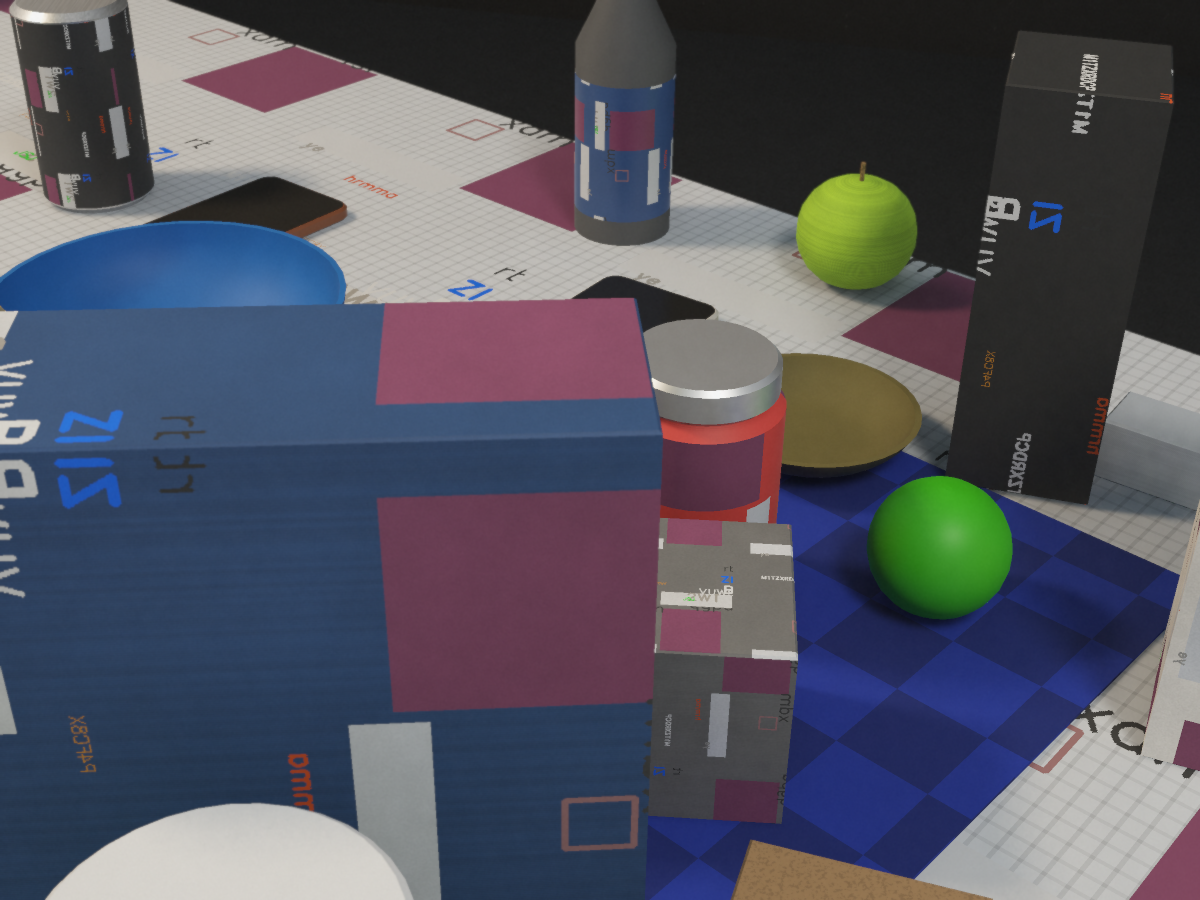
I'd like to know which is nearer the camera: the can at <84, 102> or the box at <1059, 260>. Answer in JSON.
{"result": "box"}

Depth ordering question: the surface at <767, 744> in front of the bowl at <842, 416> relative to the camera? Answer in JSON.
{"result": true}

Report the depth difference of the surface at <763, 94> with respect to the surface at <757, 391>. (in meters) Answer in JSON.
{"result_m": 2.390}

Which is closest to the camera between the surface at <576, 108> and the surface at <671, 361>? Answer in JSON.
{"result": "surface at <671, 361>"}

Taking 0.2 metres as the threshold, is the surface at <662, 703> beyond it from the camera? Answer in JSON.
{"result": true}

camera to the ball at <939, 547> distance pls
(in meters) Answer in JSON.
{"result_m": 0.607}

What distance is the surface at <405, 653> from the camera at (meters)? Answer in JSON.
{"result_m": 0.374}

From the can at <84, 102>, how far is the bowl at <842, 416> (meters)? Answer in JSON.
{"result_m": 0.481}

